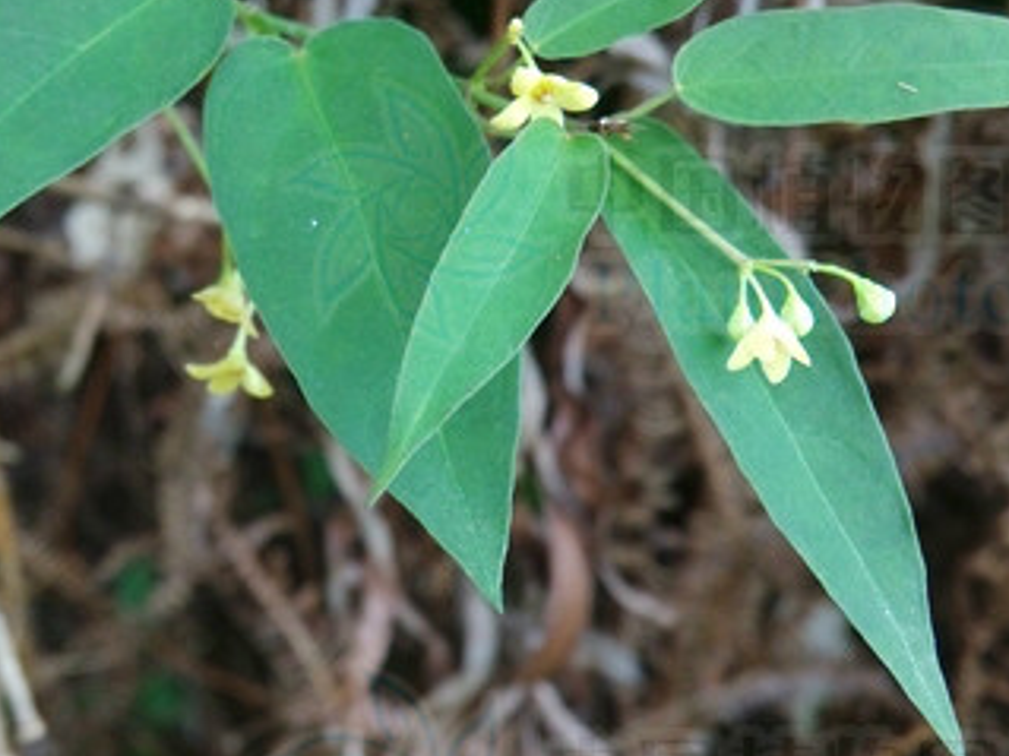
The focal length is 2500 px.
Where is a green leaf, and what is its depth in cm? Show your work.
Position in the image: (789, 419)
Opposite edges: (631, 134), (959, 754)
Span in the image = sqrt((959 - 631)**2 + (754 - 134)**2) = 701 px
Real span ~ 6.7 cm
Depth = focal length * real span / span in the image = 2500 * 6.7 / 701 = 23.9 cm
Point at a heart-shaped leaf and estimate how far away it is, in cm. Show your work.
Position in the image: (365, 248)
Opposite edges: (276, 39), (485, 596)
Span in the image = sqrt((485 - 276)**2 + (596 - 39)**2) = 595 px
Real span ~ 5.8 cm
Depth = focal length * real span / span in the image = 2500 * 5.8 / 595 = 24.4 cm
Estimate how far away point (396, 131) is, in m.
0.248
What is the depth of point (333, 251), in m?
0.242
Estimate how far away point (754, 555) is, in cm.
40.1
